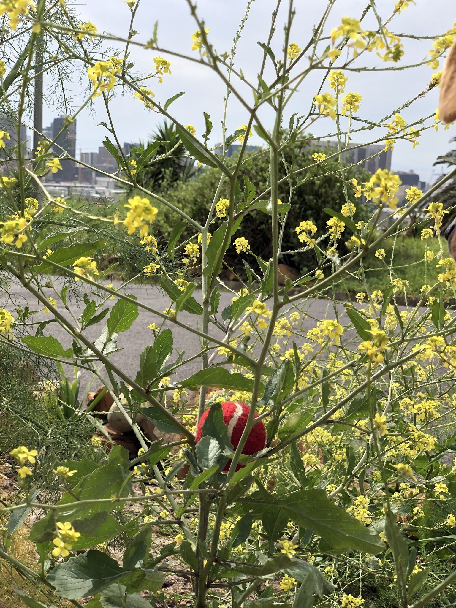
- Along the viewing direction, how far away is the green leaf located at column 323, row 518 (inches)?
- 29.3 inches
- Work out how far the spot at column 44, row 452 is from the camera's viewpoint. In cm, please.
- 113.4 centimeters
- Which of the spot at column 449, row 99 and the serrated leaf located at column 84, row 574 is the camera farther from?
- The serrated leaf located at column 84, row 574
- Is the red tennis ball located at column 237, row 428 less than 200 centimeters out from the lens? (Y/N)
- Y
